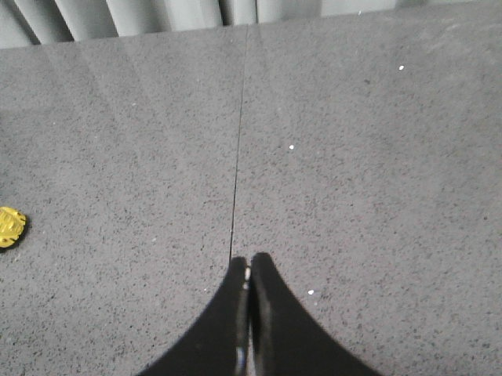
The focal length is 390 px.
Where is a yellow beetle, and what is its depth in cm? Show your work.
Pixel: (12, 221)
Opposite edges: (12, 208), (12, 244)
Span in pixels = 244 − 208 = 36 px
Physical span ≈ 3.9 cm
Distance = focal length × physical span ÷ span in pixels = 390 × 3.9 ÷ 36 = 42.2 cm
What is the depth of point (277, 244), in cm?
36.7
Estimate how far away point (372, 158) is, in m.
0.422
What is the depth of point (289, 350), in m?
0.067
